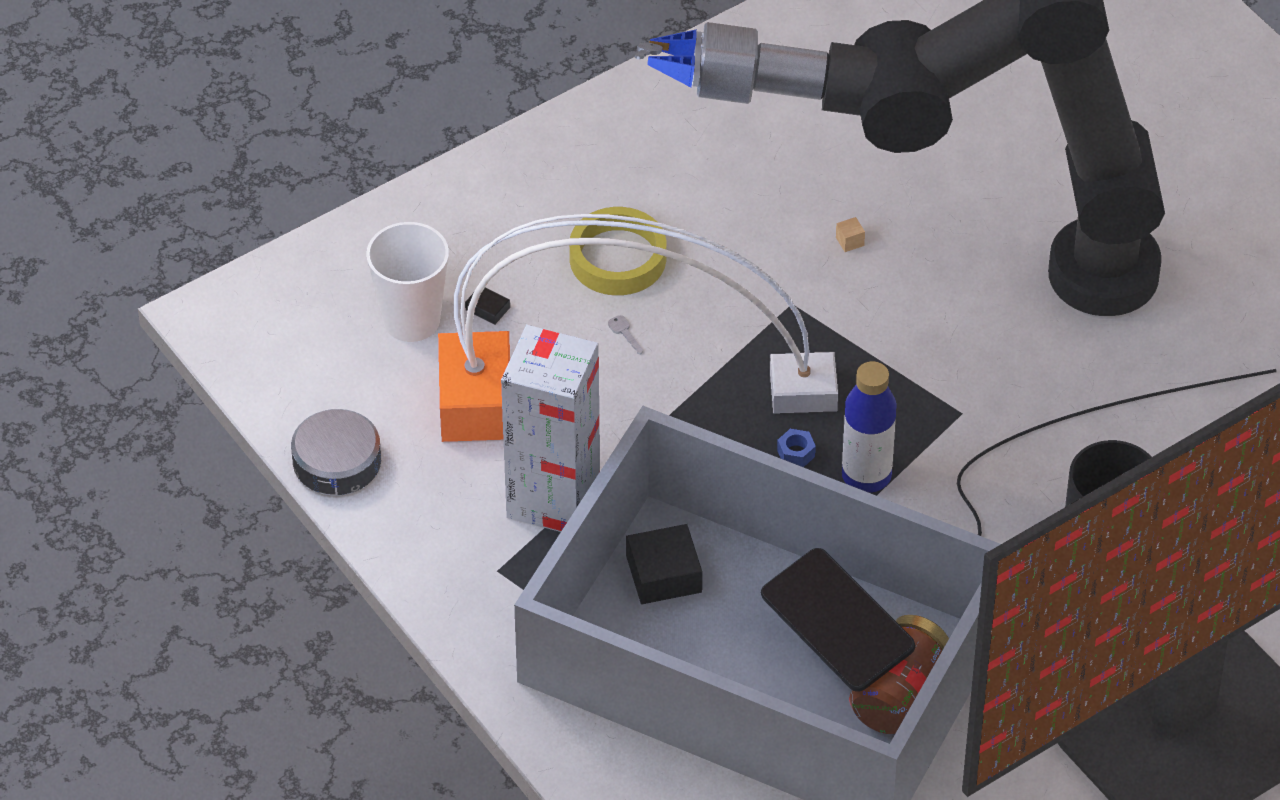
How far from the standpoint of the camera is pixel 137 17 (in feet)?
18.925

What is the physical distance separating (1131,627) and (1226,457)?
0.194 metres

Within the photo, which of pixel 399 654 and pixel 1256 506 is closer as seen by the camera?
pixel 1256 506

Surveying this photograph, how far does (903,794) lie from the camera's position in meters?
4.060

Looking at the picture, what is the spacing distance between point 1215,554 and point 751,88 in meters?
0.626

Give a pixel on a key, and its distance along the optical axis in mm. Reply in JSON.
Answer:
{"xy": [647, 50], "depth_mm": 4187}

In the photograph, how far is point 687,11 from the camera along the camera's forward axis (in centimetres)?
577.4

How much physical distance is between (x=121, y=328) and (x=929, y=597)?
153.6 centimetres

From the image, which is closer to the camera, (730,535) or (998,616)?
(998,616)

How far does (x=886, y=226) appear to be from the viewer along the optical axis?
4536mm

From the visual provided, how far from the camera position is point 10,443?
532.8cm

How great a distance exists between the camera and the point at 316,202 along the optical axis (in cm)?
556.8

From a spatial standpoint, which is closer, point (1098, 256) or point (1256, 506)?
point (1256, 506)

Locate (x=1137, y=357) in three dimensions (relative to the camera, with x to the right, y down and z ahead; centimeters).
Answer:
(48.7, -4.2, 442.8)

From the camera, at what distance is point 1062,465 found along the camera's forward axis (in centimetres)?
434.3

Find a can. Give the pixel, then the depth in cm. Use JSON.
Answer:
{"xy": [336, 452], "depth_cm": 430.9}

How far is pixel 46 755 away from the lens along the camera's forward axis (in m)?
5.046

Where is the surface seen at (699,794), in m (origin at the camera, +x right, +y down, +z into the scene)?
(0.054, 0.358, 4.102)

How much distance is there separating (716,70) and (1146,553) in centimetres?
64.5
